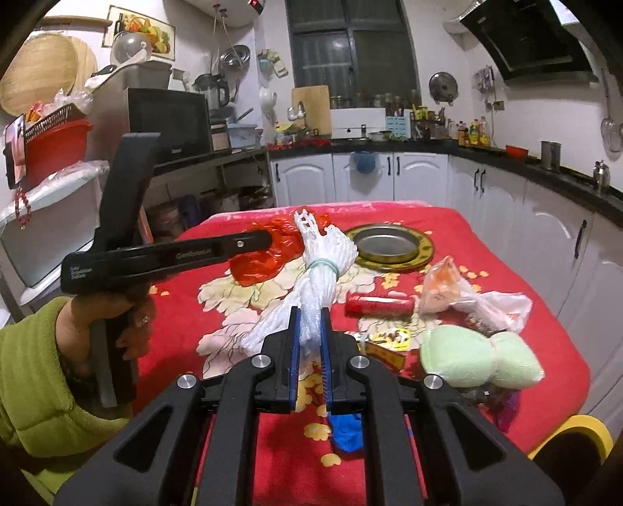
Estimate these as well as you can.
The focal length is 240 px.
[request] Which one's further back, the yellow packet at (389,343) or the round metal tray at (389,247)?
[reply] The round metal tray
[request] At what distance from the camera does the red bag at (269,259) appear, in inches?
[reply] About 8.6 inches
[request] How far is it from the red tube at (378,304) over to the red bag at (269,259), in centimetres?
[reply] About 15.6 centimetres
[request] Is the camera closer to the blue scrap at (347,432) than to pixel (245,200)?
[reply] Yes
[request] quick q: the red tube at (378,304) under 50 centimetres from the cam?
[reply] Yes
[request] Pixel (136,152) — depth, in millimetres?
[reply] About 114 millimetres
